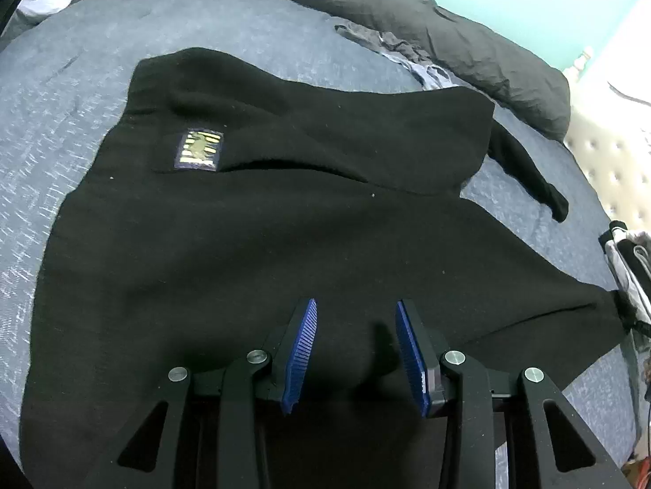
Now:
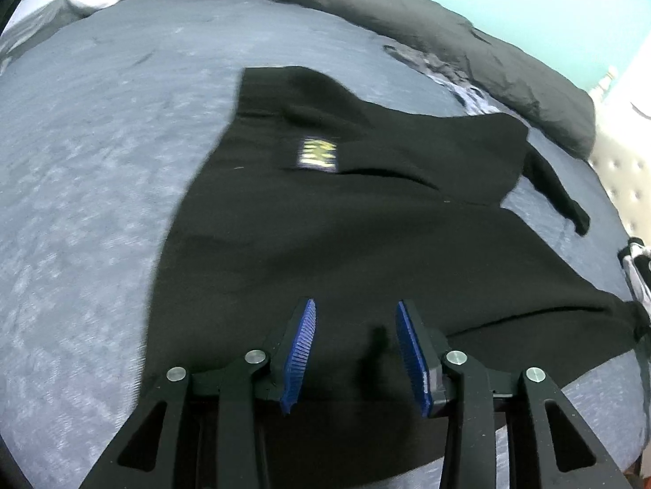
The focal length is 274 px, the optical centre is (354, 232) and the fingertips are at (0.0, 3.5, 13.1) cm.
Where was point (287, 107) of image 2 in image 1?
[173, 97]
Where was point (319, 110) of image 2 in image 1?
[209, 95]
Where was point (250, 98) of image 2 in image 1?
[139, 93]
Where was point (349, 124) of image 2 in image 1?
[247, 108]
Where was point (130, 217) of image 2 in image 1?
[20, 247]
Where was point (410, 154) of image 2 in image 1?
[331, 138]
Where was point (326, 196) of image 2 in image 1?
[211, 201]
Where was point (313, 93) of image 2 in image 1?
[205, 77]
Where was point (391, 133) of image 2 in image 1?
[312, 115]
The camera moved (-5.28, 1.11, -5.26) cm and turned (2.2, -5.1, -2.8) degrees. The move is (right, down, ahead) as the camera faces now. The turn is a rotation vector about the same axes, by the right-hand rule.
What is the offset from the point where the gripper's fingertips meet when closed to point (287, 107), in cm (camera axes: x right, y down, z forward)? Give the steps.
Match in image 1: (173, 97)
Lens distortion: too large to triangulate
Estimated depth ~ 21.2 cm
Right of the camera ~ -5.7 cm
Down from the camera ~ -10.6 cm
From the fingertips = (right, down, depth) - fingertips = (-5.7, -10.6, 21.2) - (0.0, 3.5, 13.1) = (-5.7, -14.1, 8.1) cm
Would closing now pinch that exact spot? no
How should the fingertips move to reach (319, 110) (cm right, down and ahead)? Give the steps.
Match in image 1: (209, 95)
Lens distortion: too large to triangulate
Estimated depth ~ 22.2 cm
Right of the camera ~ -3.1 cm
Down from the camera ~ -10.7 cm
From the fingertips = (right, down, depth) - fingertips = (-3.1, -10.7, 22.2) - (0.0, 3.5, 13.1) = (-3.1, -14.2, 9.1) cm
Would closing now pinch that exact spot? no
